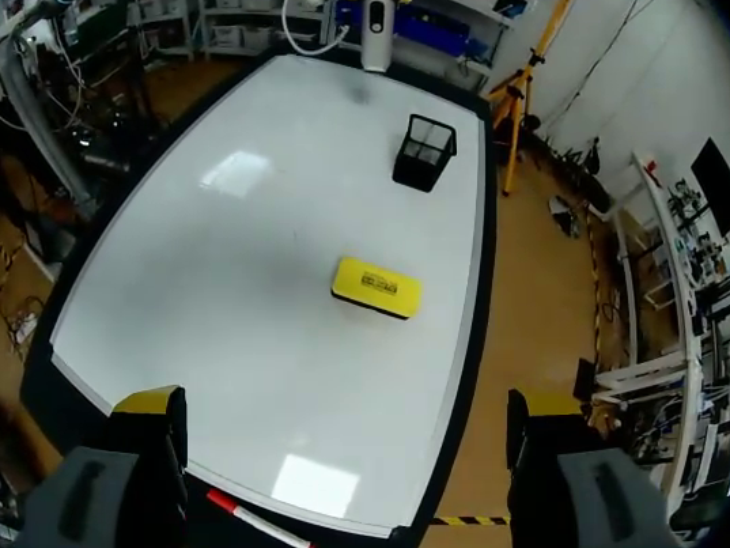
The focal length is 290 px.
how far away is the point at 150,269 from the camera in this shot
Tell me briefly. Around 32.1 centimeters.
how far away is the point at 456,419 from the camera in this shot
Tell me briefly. Around 32.8 centimeters.
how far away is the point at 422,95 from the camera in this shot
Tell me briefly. Around 61.1 centimeters.
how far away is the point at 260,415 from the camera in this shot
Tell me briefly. Around 28.6 centimeters.
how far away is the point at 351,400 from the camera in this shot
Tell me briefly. Around 31.5 centimeters.
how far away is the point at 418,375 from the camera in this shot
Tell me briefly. Around 34.2 centimeters.
